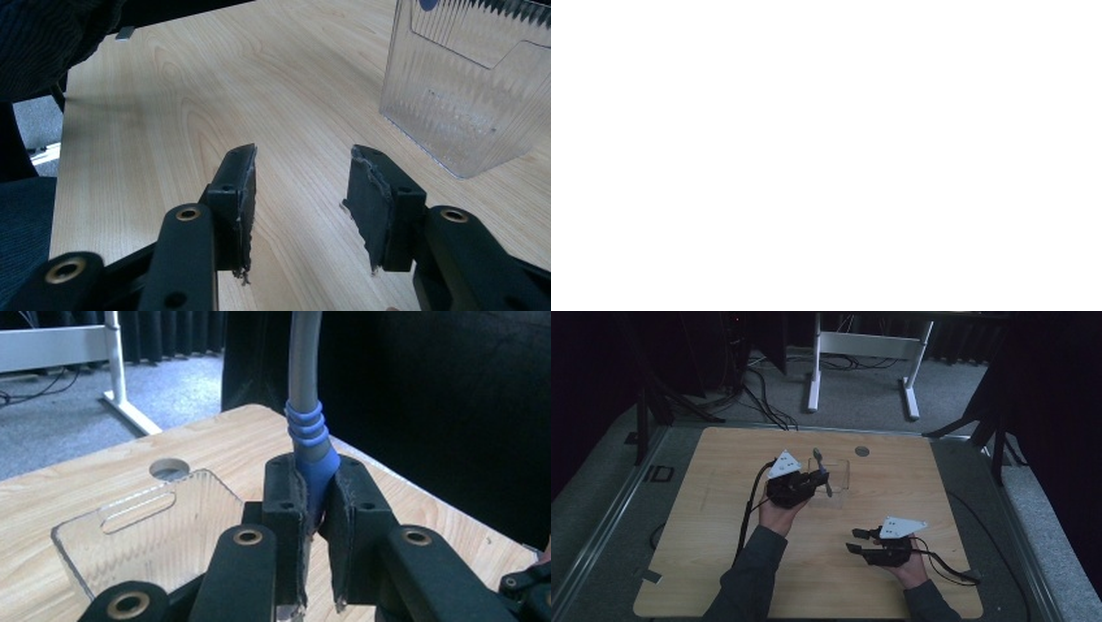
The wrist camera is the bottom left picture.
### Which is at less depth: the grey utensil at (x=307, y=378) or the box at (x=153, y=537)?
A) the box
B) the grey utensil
B)

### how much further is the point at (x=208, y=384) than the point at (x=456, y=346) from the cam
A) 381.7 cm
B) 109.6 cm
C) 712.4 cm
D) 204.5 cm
B)

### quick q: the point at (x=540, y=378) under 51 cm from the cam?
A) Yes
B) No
B)

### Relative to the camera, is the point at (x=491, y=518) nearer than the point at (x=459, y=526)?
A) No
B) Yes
A)

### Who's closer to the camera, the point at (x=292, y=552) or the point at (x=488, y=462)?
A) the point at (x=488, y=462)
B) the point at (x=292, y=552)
B)

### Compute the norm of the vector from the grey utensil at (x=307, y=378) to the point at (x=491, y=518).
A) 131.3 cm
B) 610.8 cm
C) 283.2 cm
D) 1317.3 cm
A)

